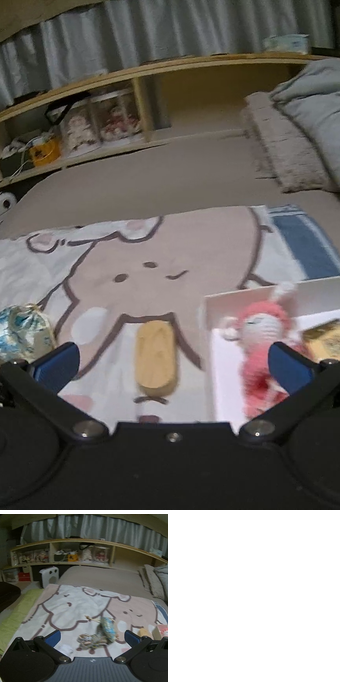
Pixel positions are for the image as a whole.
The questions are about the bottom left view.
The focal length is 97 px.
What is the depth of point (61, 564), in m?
1.00
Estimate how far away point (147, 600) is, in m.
0.57
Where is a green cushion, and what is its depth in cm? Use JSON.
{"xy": [15, 615], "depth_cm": 49.9}
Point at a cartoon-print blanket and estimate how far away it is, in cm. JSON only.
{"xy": [72, 606], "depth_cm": 44.7}
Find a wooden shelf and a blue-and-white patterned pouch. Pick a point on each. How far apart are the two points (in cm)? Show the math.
Wooden shelf: at (80, 564), depth ≈ 99.4 cm
Blue-and-white patterned pouch: at (107, 629), depth ≈ 29.0 cm
Difference across the image ≈ 58.9 cm
Depth difference = 99.4 - 29.0 = 70.4 cm
Total distance = √(difference across the image² + depth difference²) = √(58.9² + 70.4²) = 91.8 cm
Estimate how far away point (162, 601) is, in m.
0.67
